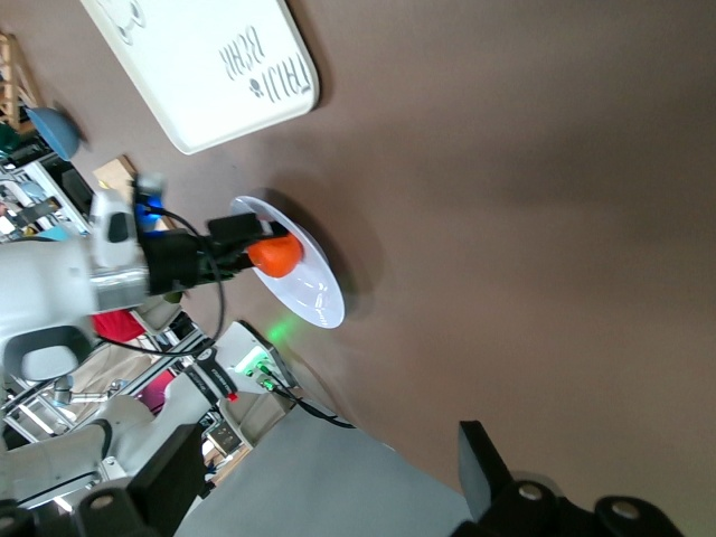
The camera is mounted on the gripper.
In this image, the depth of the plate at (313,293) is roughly 62.8 cm.
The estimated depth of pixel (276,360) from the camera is 105.8 cm.
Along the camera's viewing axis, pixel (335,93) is 36.9 cm out.
